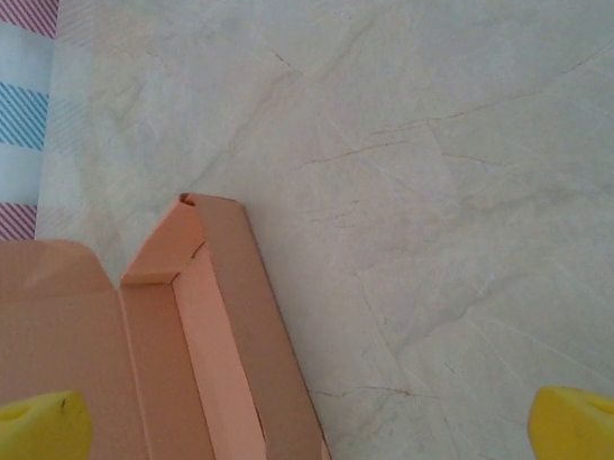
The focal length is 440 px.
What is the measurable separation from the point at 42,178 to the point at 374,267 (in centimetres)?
59.2

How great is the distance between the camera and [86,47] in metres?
0.530

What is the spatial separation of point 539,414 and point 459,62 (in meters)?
0.144

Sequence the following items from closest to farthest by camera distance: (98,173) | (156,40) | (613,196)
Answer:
(613,196), (156,40), (98,173)

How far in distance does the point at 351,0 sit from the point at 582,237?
0.534ft

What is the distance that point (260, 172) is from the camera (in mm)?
271

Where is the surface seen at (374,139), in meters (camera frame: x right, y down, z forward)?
(0.032, -0.043, 0.212)

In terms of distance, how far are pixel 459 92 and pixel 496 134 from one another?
25 mm

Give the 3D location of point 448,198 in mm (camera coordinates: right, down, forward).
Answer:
(58, -13, 182)

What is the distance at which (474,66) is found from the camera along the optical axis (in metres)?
0.180

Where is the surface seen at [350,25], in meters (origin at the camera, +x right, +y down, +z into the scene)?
(0.022, -0.105, 0.230)

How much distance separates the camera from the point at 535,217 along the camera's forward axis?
15.8 centimetres

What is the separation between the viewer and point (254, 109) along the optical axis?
28.1cm

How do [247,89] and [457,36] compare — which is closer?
[457,36]

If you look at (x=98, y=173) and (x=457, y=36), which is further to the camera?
(x=98, y=173)

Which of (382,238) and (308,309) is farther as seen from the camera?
(308,309)

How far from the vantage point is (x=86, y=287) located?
0.294 meters

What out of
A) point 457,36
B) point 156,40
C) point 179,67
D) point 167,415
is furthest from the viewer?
point 156,40

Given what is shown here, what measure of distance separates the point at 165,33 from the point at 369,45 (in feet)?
0.777

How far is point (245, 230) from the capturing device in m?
0.261

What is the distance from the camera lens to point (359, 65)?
0.223m

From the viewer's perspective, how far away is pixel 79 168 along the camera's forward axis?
0.514 m

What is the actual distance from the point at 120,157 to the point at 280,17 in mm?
235
